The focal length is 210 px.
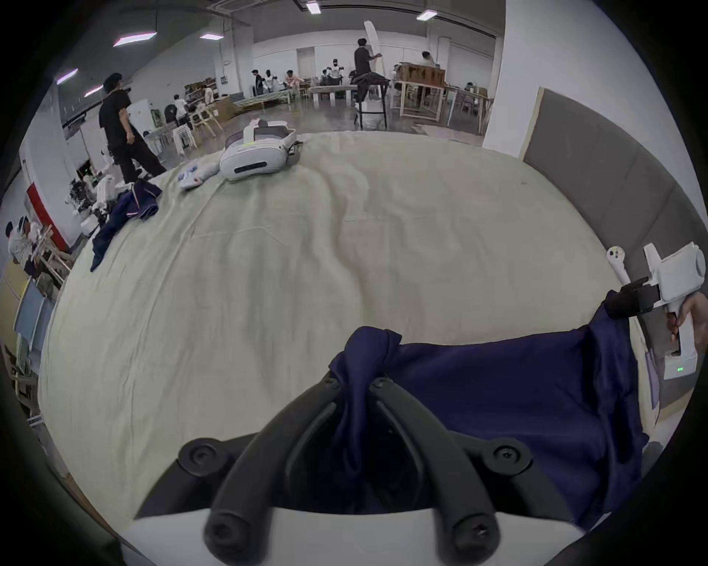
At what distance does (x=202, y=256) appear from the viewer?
261mm

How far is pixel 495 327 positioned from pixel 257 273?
29.3 centimetres

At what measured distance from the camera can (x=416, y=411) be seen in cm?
6.9

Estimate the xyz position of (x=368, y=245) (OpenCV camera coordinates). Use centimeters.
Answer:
(1.9, -5.0, 27.0)

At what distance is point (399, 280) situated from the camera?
0.239m

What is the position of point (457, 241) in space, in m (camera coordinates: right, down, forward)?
(0.151, -0.062, 0.280)

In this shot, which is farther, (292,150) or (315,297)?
(292,150)

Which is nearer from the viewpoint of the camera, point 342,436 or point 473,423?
point 342,436

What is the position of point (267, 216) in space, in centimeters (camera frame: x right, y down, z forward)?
(-14.1, -10.8, 30.9)

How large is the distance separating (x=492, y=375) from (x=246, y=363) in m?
0.230

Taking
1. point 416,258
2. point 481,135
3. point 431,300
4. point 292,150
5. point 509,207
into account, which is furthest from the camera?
point 481,135

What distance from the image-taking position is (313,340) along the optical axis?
197 mm

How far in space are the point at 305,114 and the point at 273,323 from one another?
15.465 ft

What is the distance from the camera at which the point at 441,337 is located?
0.655 feet

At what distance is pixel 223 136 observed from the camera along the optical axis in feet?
9.097

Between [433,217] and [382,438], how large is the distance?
1.032ft

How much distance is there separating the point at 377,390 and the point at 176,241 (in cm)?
40.8

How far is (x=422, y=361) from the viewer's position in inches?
6.16

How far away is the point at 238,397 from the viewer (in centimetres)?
16.0

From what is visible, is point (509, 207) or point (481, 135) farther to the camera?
point (481, 135)

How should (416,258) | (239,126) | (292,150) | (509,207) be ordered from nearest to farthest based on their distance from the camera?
(416,258), (509,207), (292,150), (239,126)

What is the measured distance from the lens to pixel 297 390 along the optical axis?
0.554 feet

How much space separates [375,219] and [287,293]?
16.8 cm
